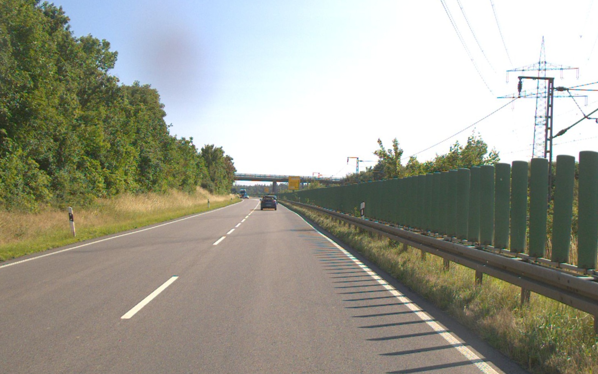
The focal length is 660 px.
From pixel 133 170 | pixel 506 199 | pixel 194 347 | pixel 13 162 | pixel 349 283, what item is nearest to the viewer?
pixel 194 347

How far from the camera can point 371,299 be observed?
32.2 ft

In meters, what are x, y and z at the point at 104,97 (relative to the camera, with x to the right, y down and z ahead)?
(-11.89, -5.23, 40.22)

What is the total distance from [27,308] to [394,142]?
25.6 metres

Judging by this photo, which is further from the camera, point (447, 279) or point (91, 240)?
point (91, 240)

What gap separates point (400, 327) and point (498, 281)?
10.2 feet

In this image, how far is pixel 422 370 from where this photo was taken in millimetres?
5919

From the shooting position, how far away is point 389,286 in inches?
440

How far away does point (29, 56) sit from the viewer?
24379 millimetres

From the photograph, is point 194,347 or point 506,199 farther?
point 506,199

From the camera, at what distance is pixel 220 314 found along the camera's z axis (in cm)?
837

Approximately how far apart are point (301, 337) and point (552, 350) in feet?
8.30

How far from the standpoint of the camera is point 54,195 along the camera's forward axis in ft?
103

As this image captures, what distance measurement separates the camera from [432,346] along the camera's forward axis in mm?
6754

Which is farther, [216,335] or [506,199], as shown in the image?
[506,199]

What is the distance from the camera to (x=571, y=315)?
763 cm

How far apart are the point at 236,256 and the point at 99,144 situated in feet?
79.5

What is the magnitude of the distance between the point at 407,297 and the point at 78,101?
28054mm

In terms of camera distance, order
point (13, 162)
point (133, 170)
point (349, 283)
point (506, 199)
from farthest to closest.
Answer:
point (133, 170) > point (13, 162) > point (349, 283) > point (506, 199)

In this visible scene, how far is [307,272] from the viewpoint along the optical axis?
42.4 ft

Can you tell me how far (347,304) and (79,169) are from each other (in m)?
30.3

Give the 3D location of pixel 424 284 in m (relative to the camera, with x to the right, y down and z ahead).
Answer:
(2.08, 1.53, 10.91)

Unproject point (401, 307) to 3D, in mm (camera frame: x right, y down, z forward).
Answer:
(1397, 1567, 8970)
